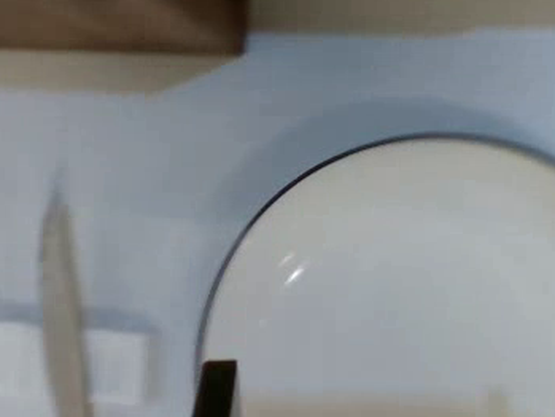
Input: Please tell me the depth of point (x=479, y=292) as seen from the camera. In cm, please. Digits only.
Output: 37.3
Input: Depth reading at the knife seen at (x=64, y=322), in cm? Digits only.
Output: 41.8
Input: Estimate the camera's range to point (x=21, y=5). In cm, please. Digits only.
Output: 35.1
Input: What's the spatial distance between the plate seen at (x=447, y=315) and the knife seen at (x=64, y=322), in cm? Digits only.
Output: 16.5
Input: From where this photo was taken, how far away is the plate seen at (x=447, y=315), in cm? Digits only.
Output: 37.6
